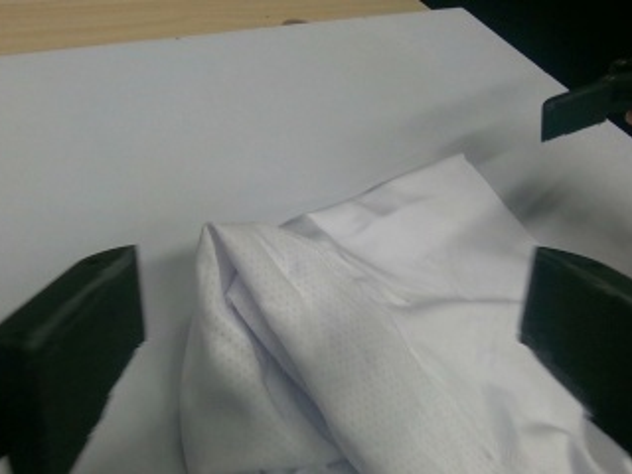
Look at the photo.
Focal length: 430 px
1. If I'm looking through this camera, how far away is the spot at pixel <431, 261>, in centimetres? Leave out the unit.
22.8
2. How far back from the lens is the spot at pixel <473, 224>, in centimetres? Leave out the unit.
26.3
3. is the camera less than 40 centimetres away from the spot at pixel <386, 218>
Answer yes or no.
yes
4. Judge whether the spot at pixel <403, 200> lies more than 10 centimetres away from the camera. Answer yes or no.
yes
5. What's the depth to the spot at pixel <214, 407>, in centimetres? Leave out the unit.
14.2
